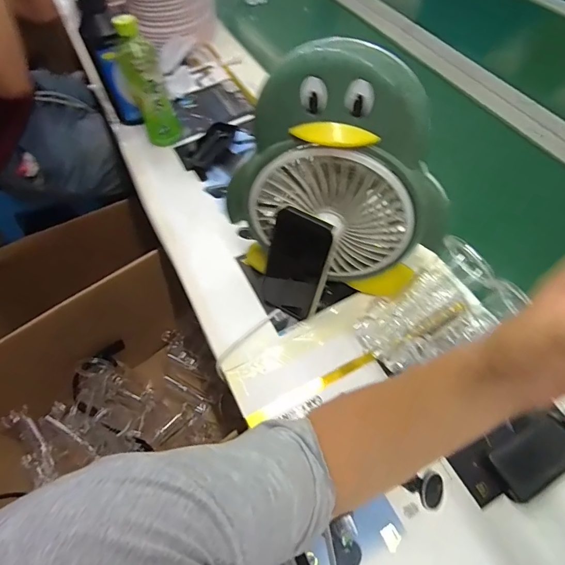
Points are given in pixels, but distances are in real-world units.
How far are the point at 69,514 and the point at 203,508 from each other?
0.245 feet

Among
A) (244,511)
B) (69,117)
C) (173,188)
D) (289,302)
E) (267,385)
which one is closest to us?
(244,511)

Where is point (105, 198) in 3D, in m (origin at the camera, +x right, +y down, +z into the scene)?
(-0.503, -0.238, 1.147)

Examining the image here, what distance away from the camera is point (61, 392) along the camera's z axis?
0.83 m

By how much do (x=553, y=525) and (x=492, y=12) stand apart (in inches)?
55.31

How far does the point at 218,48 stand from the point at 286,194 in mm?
666

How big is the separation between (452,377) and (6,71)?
3.122 feet

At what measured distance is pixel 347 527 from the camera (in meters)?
0.40

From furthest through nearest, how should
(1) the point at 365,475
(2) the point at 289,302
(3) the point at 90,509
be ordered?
(2) the point at 289,302, (1) the point at 365,475, (3) the point at 90,509

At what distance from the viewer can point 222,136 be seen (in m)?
0.74

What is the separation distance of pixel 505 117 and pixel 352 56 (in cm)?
55.2

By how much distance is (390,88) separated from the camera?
35.3 cm

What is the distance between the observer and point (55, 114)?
1059 millimetres

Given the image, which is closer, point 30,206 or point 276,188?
point 276,188

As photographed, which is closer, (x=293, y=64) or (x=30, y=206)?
(x=293, y=64)

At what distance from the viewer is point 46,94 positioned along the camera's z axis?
100.1cm

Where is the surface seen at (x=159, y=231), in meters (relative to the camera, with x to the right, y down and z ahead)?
(-0.187, -0.078, 0.617)

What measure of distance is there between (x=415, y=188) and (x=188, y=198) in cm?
38.6

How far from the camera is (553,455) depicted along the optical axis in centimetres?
41.5

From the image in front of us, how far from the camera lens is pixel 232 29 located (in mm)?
1205

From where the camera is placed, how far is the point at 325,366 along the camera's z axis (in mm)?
497

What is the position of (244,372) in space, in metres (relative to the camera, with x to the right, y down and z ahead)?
(-0.048, 0.111, 0.501)

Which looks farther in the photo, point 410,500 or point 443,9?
point 443,9
